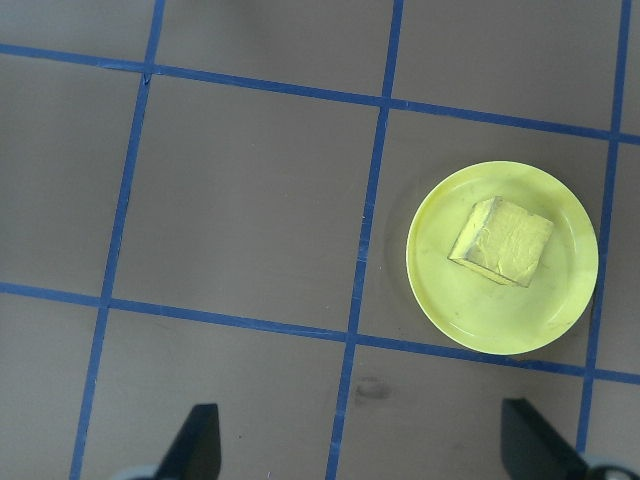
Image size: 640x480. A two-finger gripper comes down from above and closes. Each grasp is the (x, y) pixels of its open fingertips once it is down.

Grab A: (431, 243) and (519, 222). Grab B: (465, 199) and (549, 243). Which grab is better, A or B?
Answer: B

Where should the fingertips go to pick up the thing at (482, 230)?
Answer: [[471, 201], [514, 289]]

